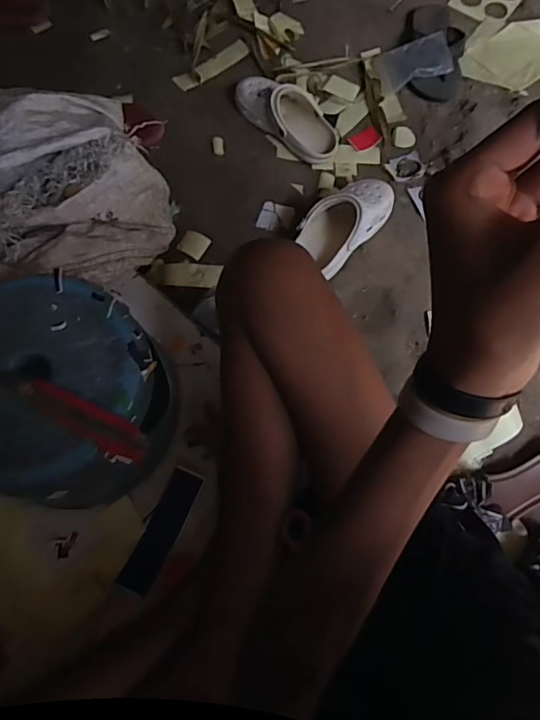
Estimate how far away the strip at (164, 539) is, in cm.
61.5
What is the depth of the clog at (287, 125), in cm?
95.9
